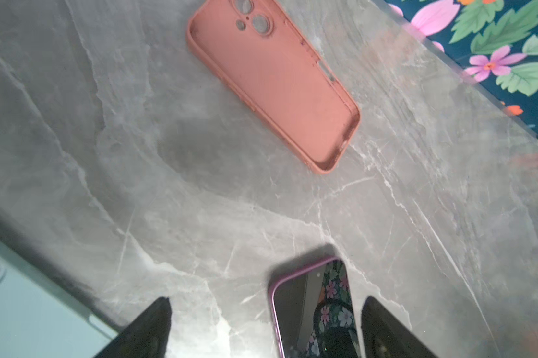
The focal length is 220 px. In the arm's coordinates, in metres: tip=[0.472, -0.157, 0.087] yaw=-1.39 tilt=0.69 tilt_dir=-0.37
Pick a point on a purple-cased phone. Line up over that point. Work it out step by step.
Purple-cased phone: pixel (327, 259)
Where the gripper would land: (228, 270)
Gap right in the picture ≈ 0.080 m
Gap up in the picture ≈ 0.002 m
Picture right, in the arm's axes = (cos(yaw), sin(yaw)) = (cos(-1.39), sin(-1.39)) = (0.180, -0.984)
Picture up, in the arm's axes = (-sin(yaw), cos(yaw)) = (0.984, 0.180)
Move = gap right · picture right + gap up · picture up = 0.080 · (0.180, -0.984) + 0.002 · (0.984, 0.180) = (0.016, -0.078) m
Goal = tip + move = (0.472, -0.157) + (0.016, -0.078) = (0.488, -0.235) m
Length of the move = √(0.016² + (-0.078)²) = 0.080 m
Lined up to begin with (within 0.02 m)? 0.080 ≥ 0.02, so no
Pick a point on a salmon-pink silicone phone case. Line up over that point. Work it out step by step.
Salmon-pink silicone phone case: pixel (270, 66)
Where the gripper would land: (228, 270)
Gap right in the picture ≈ 0.030 m
Gap up in the picture ≈ 0.148 m
Picture right, in the arm's axes = (cos(yaw), sin(yaw)) = (cos(-1.39), sin(-1.39)) = (0.180, -0.984)
Picture up, in the arm's axes = (-sin(yaw), cos(yaw)) = (0.984, 0.180)
Move = gap right · picture right + gap up · picture up = 0.030 · (0.180, -0.984) + 0.148 · (0.984, 0.180) = (0.151, -0.003) m
Goal = tip + move = (0.472, -0.157) + (0.151, -0.003) = (0.623, -0.160) m
Length of the move = √(0.151² + (-0.003)²) = 0.151 m
Lined up to begin with (within 0.02 m)? 0.151 ≥ 0.02, so no
